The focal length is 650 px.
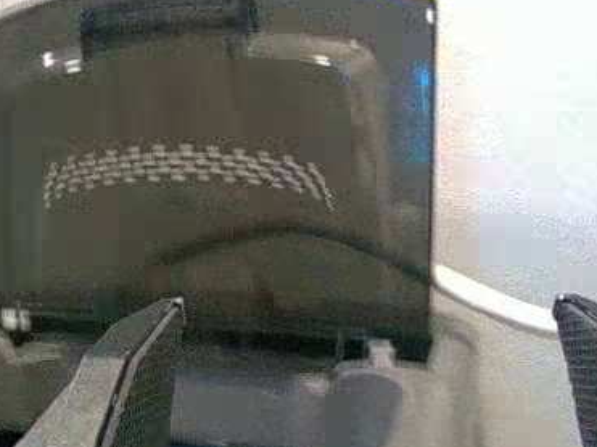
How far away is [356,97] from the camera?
46.4 centimetres

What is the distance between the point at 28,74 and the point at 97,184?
11.4 centimetres

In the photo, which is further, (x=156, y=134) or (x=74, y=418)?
(x=156, y=134)

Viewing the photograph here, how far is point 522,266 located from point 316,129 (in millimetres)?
219

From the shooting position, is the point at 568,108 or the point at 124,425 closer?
the point at 124,425

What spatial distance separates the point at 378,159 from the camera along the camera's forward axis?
18.28 inches

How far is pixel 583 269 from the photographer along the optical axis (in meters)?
0.536

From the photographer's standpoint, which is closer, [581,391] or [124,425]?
[124,425]

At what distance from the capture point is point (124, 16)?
1.675 feet

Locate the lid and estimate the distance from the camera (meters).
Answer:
(201,158), 0.505 meters

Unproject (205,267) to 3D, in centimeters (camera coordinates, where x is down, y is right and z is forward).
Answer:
(3.5, -7.4, 51.6)

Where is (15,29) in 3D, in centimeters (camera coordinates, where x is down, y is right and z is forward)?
(-16.6, -24.2, 55.9)

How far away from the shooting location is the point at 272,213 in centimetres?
49.2

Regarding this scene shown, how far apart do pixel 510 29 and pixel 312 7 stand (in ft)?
0.589

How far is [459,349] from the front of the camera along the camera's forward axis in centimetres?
45.0

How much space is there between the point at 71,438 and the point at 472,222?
1.695 feet

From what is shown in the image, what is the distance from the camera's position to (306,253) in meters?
0.487

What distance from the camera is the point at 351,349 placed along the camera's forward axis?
460mm
